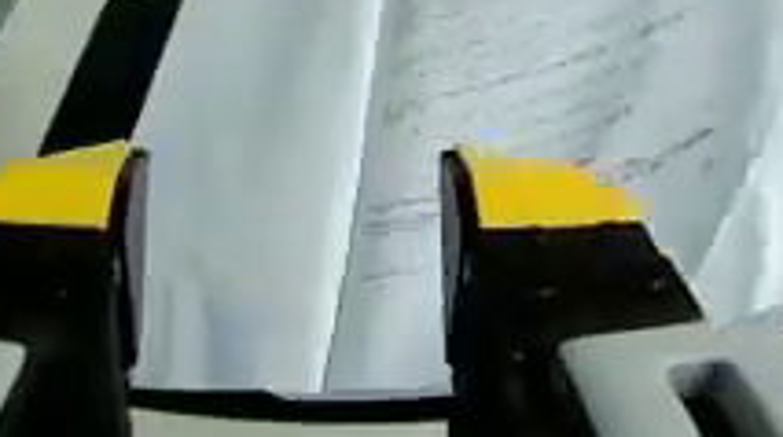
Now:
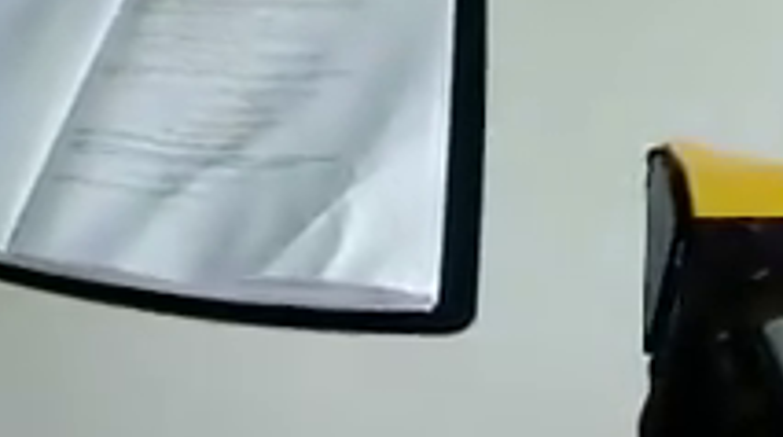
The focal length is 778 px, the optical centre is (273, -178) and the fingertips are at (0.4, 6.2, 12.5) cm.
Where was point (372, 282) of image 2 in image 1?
out of view
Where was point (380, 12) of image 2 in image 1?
out of view
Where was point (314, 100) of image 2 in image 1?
[659, 64]
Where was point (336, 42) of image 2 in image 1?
out of view
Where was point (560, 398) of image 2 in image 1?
out of view
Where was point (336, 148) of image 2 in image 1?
[710, 117]
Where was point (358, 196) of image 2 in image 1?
[763, 173]
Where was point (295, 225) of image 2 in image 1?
[696, 245]
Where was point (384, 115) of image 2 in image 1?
[756, 49]
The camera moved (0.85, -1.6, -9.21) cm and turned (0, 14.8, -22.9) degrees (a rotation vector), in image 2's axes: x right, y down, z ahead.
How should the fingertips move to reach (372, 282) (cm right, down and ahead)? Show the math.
Match in image 1: out of view, so can't triangulate
Estimated depth: about 24.7 cm
Right of the camera: about 3.6 cm
Down from the camera: about 16.8 cm
Offset = (right, down, depth) - fingertips = (3.6, 16.8, 24.7) - (0.4, 6.2, 12.5) = (3.2, 10.6, 12.2) cm
Would the fingertips close on that exact spot? no
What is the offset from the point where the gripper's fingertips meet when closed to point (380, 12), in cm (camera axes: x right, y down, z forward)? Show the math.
Match in image 1: out of view, so can't triangulate
Estimated depth: about 38.1 cm
Right of the camera: about 5.4 cm
Down from the camera: about 9.6 cm
Offset = (right, down, depth) - fingertips = (5.4, 9.6, 38.1) - (0.4, 6.2, 12.5) = (5.0, 3.4, 25.6) cm
Would the fingertips close on that exact spot? no
